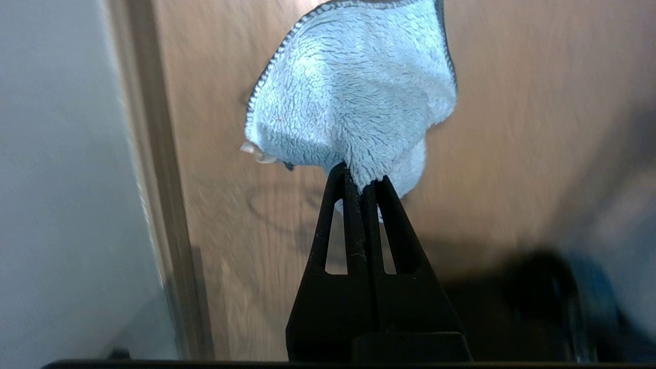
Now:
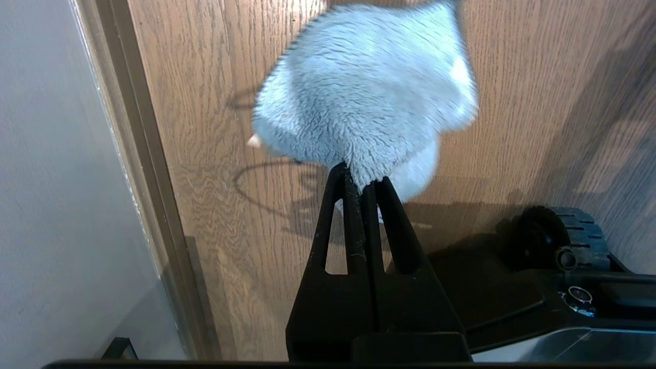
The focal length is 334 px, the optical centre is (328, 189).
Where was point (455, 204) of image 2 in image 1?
[463, 239]
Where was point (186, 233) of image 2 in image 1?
[192, 243]
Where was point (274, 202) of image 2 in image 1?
[282, 221]
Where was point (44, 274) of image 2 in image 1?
[51, 283]
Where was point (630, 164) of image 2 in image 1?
[647, 216]
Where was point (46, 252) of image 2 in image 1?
[55, 262]
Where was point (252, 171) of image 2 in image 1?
[263, 189]
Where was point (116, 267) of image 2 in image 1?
[121, 275]
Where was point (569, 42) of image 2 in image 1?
[594, 92]
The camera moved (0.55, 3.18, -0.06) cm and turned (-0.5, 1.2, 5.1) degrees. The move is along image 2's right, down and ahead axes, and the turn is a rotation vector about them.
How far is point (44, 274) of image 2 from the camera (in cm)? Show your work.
Same point in image 1: (51, 283)
Lens distortion: small
Without the rotation = (51, 283) rotated by (0.5, -1.2, -5.1) degrees = (49, 306)
Parallax in y = 306 - 274 = 32 px
Pixels from centre = 306 - 189 = 117 px
Depth = (focal length * move down - pixels from centre * move ahead) / parallax = (334 * 3.18 - 117 * (-0.06)) / 32 = (1062.12 - (-7.02)) / 32 = 1069.14 / 32 = 33.4 cm
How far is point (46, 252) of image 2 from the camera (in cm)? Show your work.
Same point in image 1: (55, 262)
Lens distortion: small
Without the rotation = (55, 262) rotated by (0.5, -1.2, -5.1) degrees = (51, 285)
Parallax in y = 285 - 252 = 33 px
Pixels from centre = 285 - 189 = 96 px
Depth = (focal length * move down - pixels from centre * move ahead) / parallax = (334 * 3.18 - 96 * (-0.06)) / 33 = (1062.12 - (-5.76)) / 33 = 1067.88 / 33 = 32.4 cm
